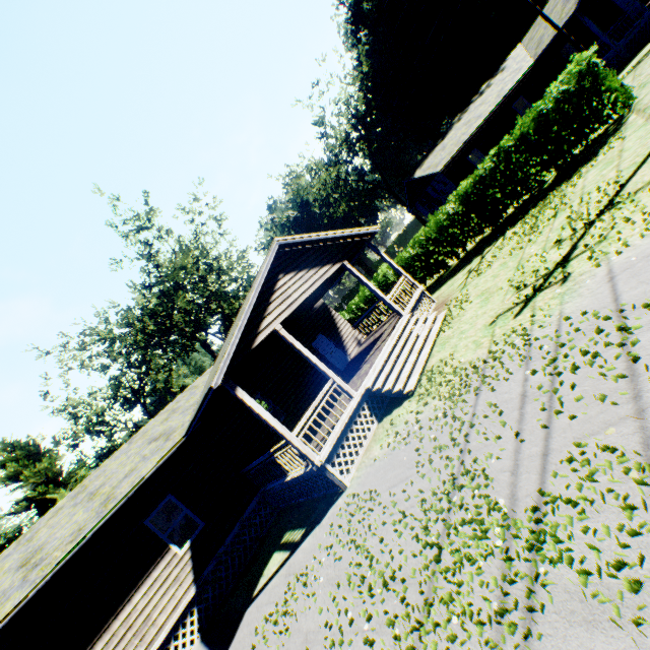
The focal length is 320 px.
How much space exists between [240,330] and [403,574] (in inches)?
260

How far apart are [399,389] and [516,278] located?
4.73m

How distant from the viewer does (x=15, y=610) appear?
295 inches

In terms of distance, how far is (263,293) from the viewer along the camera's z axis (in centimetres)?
1094

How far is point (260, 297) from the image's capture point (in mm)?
10781

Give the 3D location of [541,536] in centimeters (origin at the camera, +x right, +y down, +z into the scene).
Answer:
(241, 236, 362)

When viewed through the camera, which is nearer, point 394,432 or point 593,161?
point 394,432

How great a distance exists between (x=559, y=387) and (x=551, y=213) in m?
8.74

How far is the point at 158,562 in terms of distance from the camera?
9984 mm

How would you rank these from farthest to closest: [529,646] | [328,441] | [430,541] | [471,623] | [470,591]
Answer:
[328,441] > [430,541] > [470,591] > [471,623] > [529,646]

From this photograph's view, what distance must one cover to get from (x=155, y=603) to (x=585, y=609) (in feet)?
37.1

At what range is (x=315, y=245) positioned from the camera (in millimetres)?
13586

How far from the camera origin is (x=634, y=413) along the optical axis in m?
3.75

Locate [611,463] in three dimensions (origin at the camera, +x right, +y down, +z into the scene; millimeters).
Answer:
(3142, 1518, 3559)

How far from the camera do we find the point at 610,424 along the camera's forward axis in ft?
12.8

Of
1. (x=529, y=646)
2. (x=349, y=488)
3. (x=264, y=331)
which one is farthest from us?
(x=264, y=331)

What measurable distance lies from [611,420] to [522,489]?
1363mm

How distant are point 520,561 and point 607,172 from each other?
36.9 ft

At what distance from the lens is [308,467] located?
9.10 meters

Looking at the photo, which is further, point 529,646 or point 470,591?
point 470,591

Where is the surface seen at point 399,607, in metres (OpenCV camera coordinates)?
(1.04, 3.93, 4.51)

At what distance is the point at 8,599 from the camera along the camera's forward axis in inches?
314
